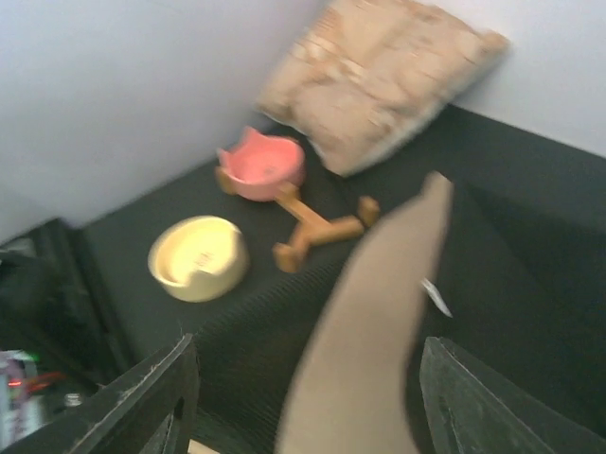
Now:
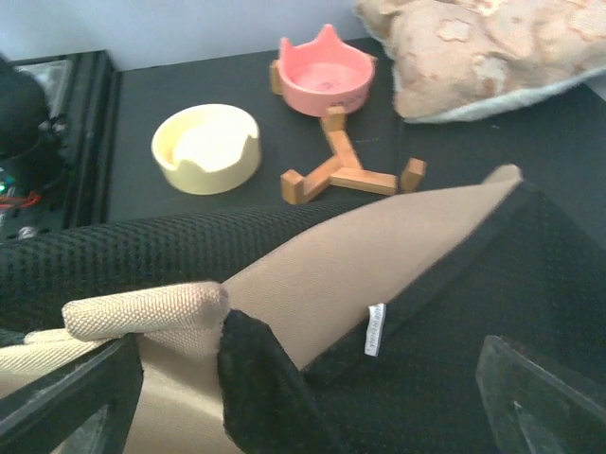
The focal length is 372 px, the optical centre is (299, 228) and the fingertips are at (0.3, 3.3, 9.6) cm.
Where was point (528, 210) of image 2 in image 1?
[467, 195]
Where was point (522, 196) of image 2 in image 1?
[460, 187]
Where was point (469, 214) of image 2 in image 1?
[437, 208]
